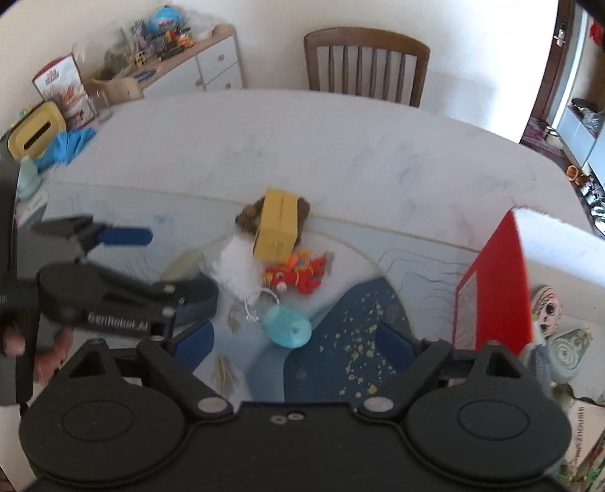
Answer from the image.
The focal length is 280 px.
Q1. How far apart, point to point, are the point at (x=400, y=312) and the teal pouch at (x=287, y=326)? Measure in millimetres. No need to be exact. Just the number.
A1. 97

Q2. Depth check: is the point at (x=201, y=172) in front of the teal pouch at (x=287, y=326) from the camera's point of view? Yes or no?
A2. No

Q3. What's the depth to the point at (x=449, y=149)? Measure in millimetres. No need to be exact. Just the number.
A3. 346

Q4. Is the point at (x=287, y=342) more in the foreground than the point at (x=455, y=261)? Yes or no?
A4. Yes

Q5. How far is the point at (x=270, y=254) from me, looking through this camera? Measure in millimetres. No need to be exact. Just the number.
A5. 233

Q6. Depth of the point at (x=250, y=375) from the viewer? Measure in millimetres. No need to be exact. Just the number.
A6. 208

Q7. So how far away from us is the point at (x=400, y=312) in this picture? Measure in millimetres. No need to be exact. Just the number.
A7. 228

Q8. Distance from the point at (x=455, y=261) to the point at (x=201, y=172)? Measure in millimetres. No need to be exact. Just the number.
A8. 326

